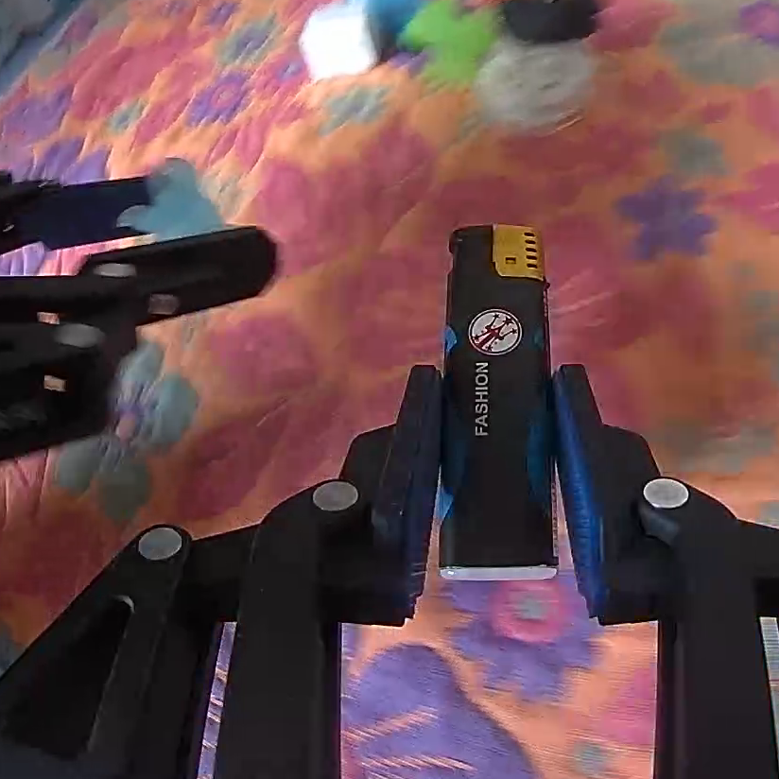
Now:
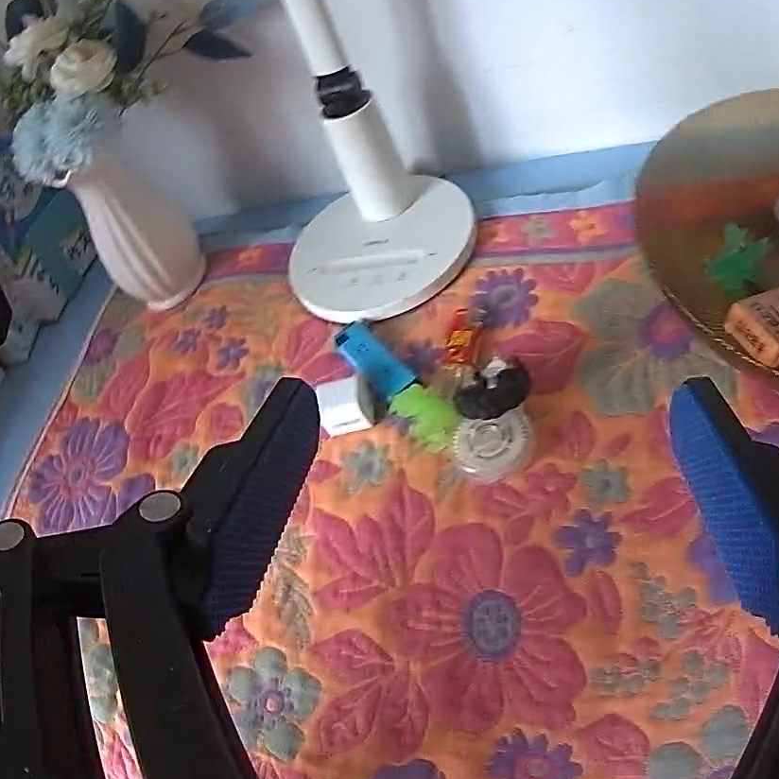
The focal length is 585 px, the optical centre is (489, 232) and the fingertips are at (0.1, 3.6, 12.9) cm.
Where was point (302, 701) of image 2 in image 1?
[169, 421]
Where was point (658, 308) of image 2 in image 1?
[760, 3]
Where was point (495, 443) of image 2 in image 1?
[544, 77]
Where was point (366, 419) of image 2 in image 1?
[368, 55]
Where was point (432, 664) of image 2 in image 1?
[386, 376]
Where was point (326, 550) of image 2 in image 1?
[267, 206]
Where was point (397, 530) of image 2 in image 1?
[376, 182]
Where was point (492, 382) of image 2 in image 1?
[553, 0]
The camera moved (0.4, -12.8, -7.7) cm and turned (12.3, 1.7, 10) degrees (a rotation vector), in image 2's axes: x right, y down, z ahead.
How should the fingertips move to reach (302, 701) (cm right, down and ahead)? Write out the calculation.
Same point in image 1: (169, 421)
Lens distortion: too large to triangulate
Depth by eye ~ 21.2 cm
Right of the camera ~ -9.4 cm
Down from the camera ~ 23.6 cm
From the fingertips = (right, down, depth) - fingertips = (-9.4, 23.6, 21.2) - (0.1, 3.6, 12.9) = (-9.5, 20.0, 8.3) cm
Between the fingers? no
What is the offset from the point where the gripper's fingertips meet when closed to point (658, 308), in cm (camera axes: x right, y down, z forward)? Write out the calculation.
Same point in image 1: (760, 3)
Lens distortion: too large to triangulate
Depth by eye ~ 36.0 cm
Right of the camera ~ 10.8 cm
Down from the camera ~ 4.9 cm
From the fingertips = (right, down, depth) - fingertips = (10.8, 4.9, 36.0) - (0.1, 3.6, 12.9) = (10.7, 1.3, 23.1) cm
Between the fingers? no
